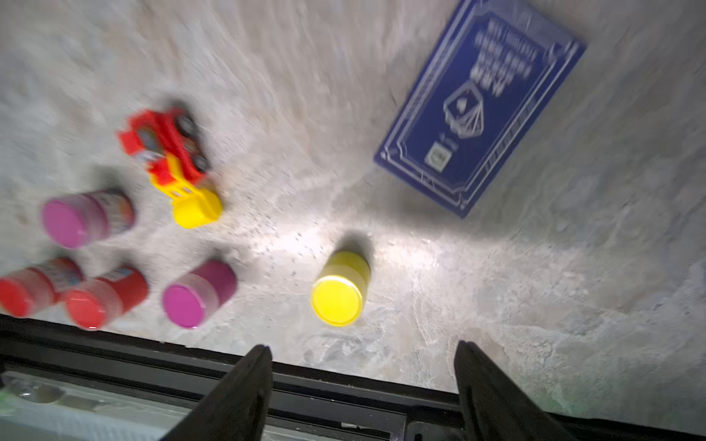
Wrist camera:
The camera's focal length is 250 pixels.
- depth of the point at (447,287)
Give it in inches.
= 6.7
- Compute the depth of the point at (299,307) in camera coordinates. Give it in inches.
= 7.5
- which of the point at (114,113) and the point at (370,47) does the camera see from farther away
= point at (114,113)
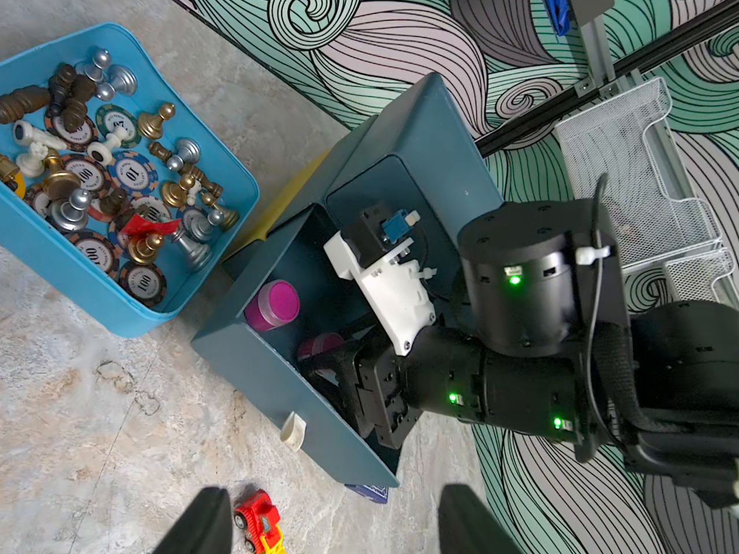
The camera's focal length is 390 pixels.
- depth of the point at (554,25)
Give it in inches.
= 18.2
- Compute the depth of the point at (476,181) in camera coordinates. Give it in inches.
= 16.2
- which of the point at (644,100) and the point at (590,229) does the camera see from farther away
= point at (644,100)
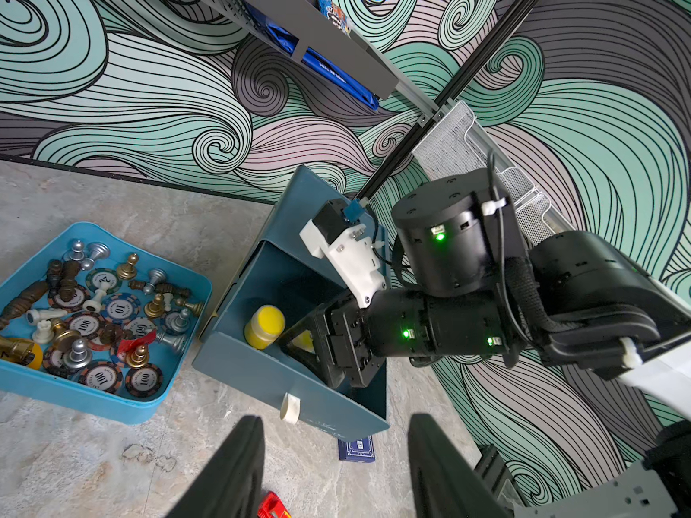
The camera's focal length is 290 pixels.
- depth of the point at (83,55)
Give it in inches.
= 15.7
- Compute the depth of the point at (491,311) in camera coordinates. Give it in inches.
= 7.9
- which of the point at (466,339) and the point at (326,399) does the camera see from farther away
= point at (326,399)
